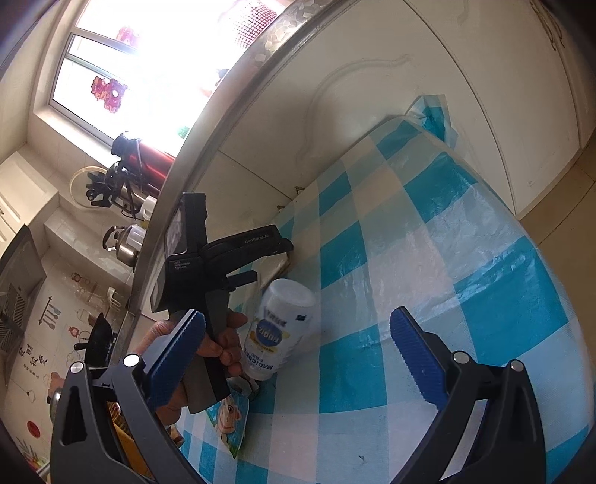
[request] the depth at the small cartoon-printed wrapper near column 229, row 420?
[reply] About 0.179 metres.
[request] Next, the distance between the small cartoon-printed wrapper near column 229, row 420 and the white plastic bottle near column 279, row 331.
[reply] About 0.134 metres.
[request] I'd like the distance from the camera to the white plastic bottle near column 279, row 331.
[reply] About 0.158 metres.
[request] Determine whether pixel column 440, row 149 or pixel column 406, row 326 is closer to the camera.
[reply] Pixel column 406, row 326.
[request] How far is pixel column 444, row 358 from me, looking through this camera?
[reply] About 0.064 metres.
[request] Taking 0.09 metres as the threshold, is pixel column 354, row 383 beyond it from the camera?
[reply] Yep.
